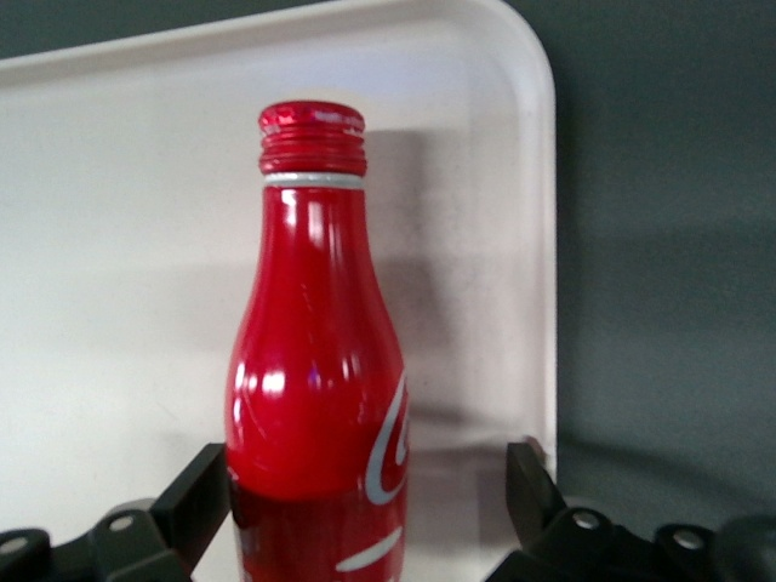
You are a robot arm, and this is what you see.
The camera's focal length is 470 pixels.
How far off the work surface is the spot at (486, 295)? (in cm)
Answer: roughly 0.0 cm
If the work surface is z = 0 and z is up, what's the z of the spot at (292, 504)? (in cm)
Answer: roughly 5.7 cm
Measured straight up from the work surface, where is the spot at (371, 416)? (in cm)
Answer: roughly 4.7 cm
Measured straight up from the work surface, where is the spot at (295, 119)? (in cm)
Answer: roughly 4.6 cm
